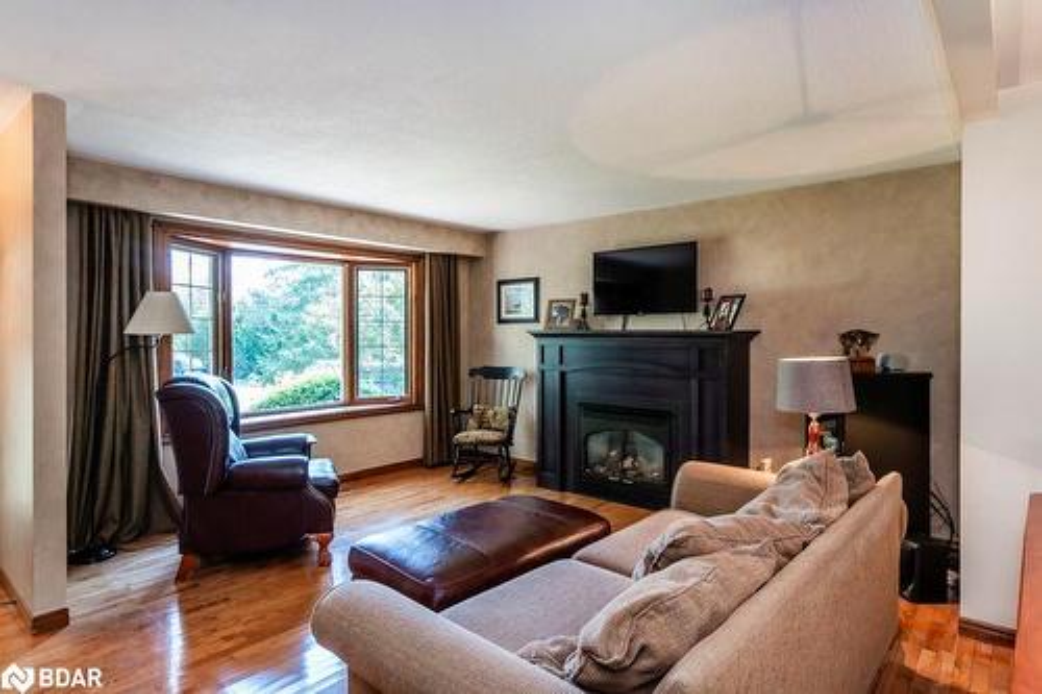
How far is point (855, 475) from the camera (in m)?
2.031
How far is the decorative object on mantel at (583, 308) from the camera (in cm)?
505.3
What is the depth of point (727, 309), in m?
4.201
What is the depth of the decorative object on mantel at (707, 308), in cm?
431.1
